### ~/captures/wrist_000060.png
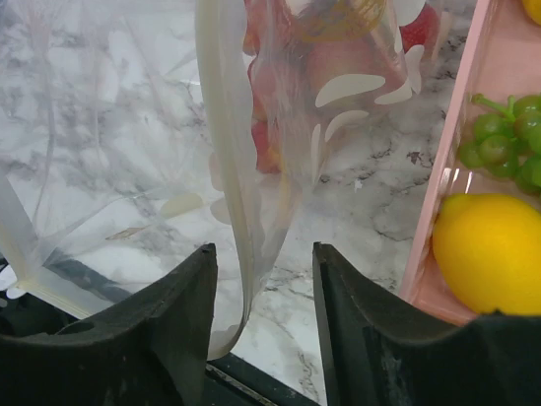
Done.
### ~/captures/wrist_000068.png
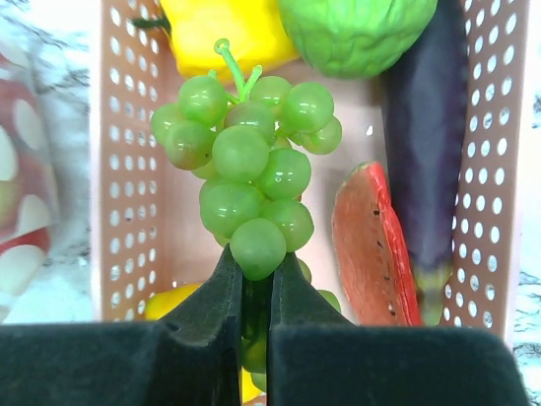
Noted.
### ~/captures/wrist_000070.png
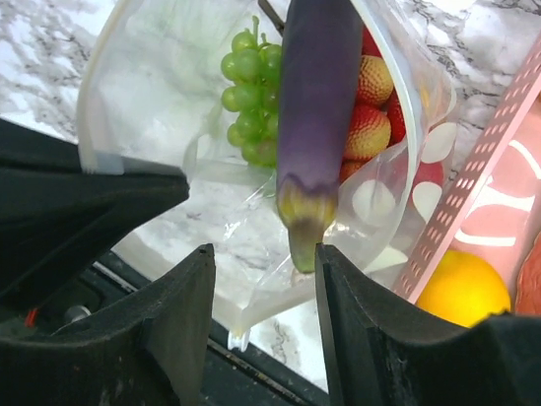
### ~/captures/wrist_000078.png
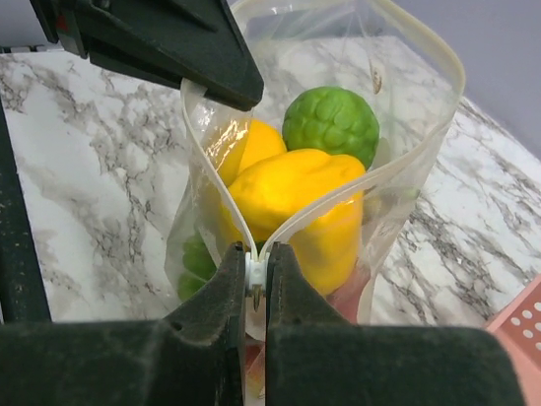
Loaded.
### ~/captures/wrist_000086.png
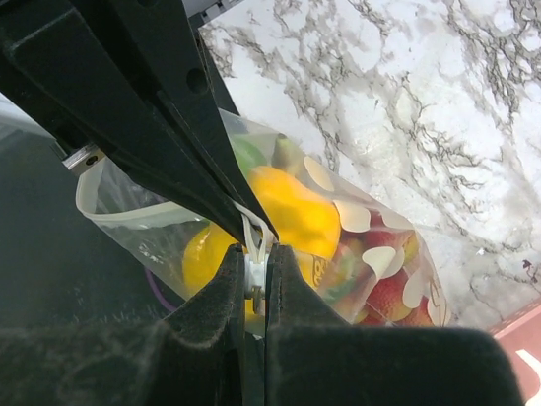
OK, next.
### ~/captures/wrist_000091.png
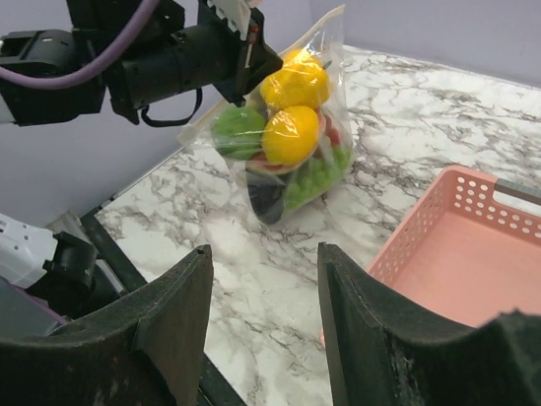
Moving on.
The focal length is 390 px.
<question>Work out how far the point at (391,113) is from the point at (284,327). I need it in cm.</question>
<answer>Just about 45.7 cm.</answer>
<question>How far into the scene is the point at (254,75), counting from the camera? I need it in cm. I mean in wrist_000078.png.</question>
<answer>About 18.2 cm.</answer>
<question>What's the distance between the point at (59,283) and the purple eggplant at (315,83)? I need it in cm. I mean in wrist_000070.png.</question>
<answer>I'd say 15.5 cm.</answer>
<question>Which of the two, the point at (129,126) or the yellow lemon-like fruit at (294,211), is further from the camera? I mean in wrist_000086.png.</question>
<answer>I think the yellow lemon-like fruit at (294,211).</answer>
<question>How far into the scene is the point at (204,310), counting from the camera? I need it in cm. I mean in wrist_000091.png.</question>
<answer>About 13.3 cm from the camera.</answer>
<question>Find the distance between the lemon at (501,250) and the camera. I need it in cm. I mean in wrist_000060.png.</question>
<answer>That's 20.1 cm.</answer>
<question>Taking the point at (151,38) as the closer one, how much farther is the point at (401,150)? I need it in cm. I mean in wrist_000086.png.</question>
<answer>Looks like 34.9 cm.</answer>
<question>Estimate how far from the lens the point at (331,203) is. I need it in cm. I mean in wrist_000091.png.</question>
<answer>62.4 cm.</answer>
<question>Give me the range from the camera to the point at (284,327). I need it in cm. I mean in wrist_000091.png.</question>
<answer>Roughly 50.5 cm.</answer>
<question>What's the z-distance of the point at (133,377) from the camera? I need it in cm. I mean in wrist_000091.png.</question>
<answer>Looks like 7.1 cm.</answer>
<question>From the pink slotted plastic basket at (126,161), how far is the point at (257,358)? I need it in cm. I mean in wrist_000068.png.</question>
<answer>It's about 14.9 cm.</answer>
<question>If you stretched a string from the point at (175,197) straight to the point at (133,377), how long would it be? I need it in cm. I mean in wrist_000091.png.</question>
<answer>Estimated: 69.0 cm.</answer>
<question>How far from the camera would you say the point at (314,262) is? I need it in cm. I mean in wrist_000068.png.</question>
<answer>Maybe 26.9 cm.</answer>
